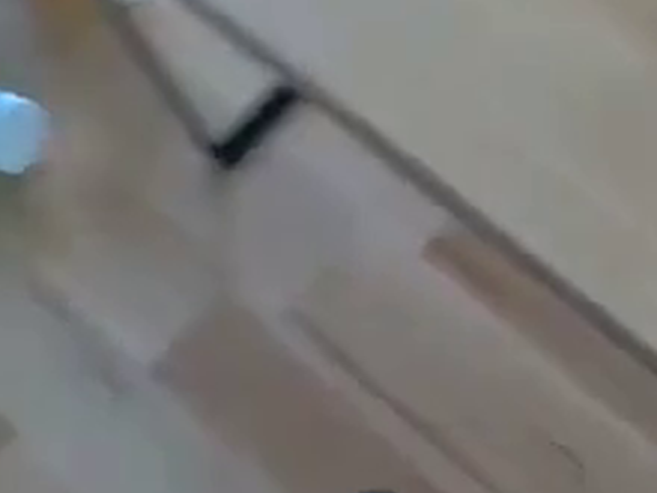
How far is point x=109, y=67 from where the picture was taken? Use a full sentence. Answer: The range from the camera to point x=109, y=67 is 0.388 metres.
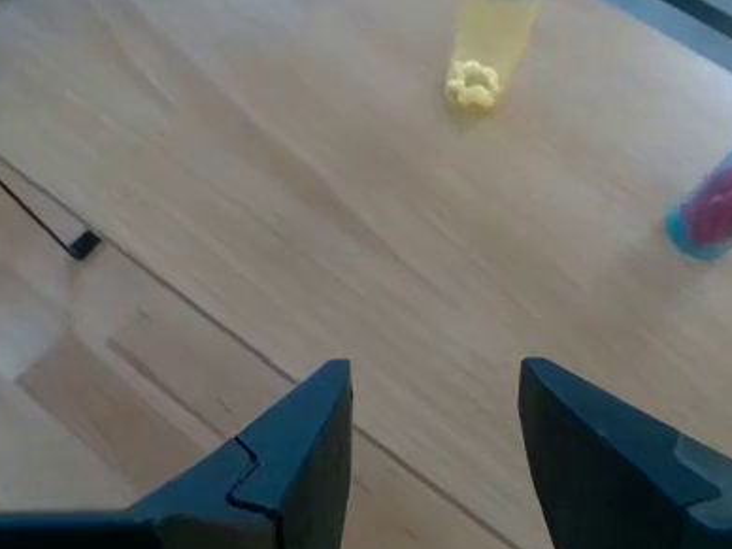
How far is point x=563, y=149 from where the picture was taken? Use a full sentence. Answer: The range from the camera to point x=563, y=149 is 0.217 metres.
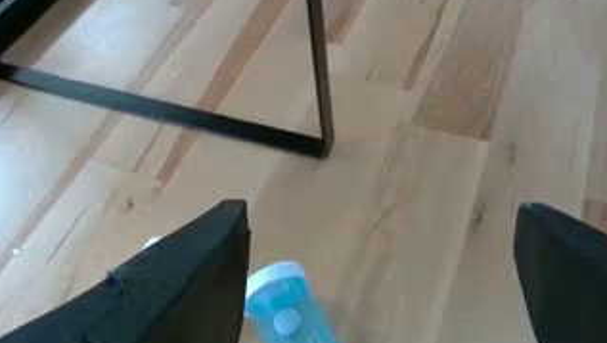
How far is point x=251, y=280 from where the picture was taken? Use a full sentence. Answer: The range from the camera to point x=251, y=280 is 0.228 metres.
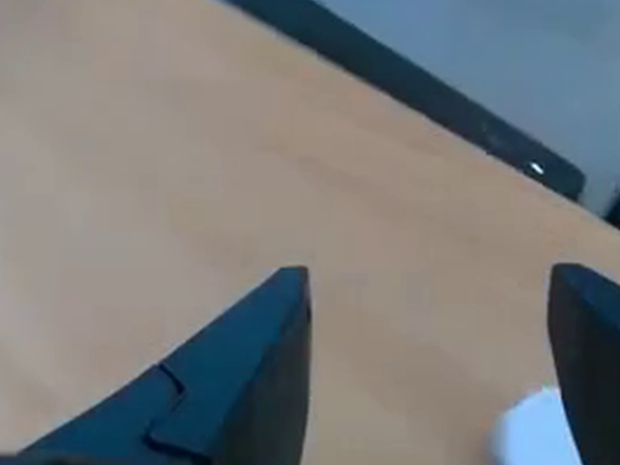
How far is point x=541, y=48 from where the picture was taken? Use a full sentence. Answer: The range from the camera to point x=541, y=48 is 1.337 metres.
